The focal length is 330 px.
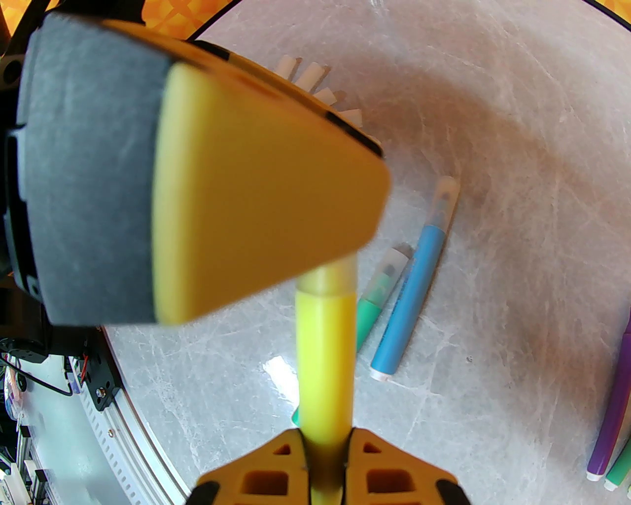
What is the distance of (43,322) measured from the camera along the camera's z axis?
0.257m

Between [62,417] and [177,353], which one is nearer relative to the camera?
[177,353]

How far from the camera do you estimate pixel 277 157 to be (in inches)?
1.68

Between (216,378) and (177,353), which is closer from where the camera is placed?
(216,378)

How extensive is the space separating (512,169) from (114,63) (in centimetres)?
23.4

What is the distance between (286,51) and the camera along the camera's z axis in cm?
30.3

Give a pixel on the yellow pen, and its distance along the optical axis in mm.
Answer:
(325, 354), 77 mm

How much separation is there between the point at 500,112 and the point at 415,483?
0.251m

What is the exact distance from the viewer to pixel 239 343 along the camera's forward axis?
0.793 ft

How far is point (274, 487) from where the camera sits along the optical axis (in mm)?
70

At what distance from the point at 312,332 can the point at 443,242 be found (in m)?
0.153

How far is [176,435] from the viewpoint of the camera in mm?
247

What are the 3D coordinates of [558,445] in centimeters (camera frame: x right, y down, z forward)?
(15.3, 11.1, 14.1)

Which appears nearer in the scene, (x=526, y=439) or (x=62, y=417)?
(x=526, y=439)

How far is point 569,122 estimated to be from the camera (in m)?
0.177

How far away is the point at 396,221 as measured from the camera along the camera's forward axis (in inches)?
8.54

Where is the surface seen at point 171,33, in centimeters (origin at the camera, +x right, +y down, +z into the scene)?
(-24.1, -39.0, 38.8)

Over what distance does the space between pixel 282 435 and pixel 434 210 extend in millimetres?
175
